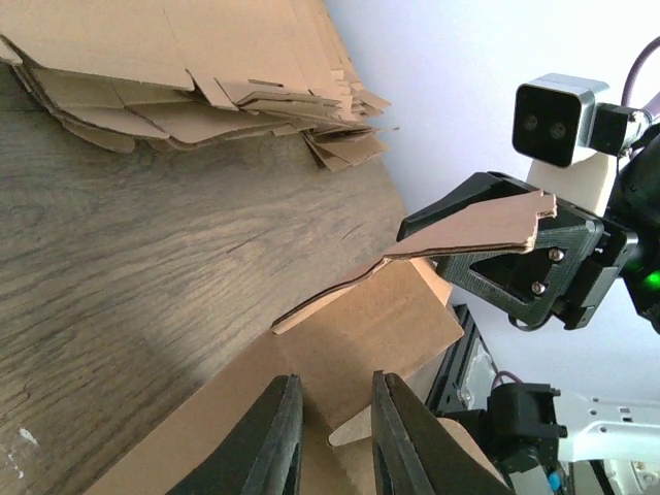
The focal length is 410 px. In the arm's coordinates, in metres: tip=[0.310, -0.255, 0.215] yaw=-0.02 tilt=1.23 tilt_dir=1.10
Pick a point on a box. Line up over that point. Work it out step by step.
Box: pixel (384, 319)
Going straight down, the gripper lands at: (26, 461)
Gap right in the image ~ 0.036 m
Gap up in the image ~ 0.034 m
Image right, in the arm's axes = (cos(yaw), sin(yaw)) = (cos(-0.02), sin(-0.02)) = (1.000, -0.020)
Image up, in the arm's axes = (-sin(yaw), cos(yaw)) = (0.020, 1.000)
Move = gap right * image right + gap up * image up = 0.036 * (1.000, -0.020) + 0.034 * (0.020, 1.000) = (0.037, 0.033) m
Goal = tip + move = (0.310, -0.255) + (0.037, 0.033) = (0.347, -0.222) m
Length of the move = sqrt(0.037**2 + 0.033**2) = 0.050 m
Lined up to begin with (within 0.02 m)? 0.050 >= 0.02, so no
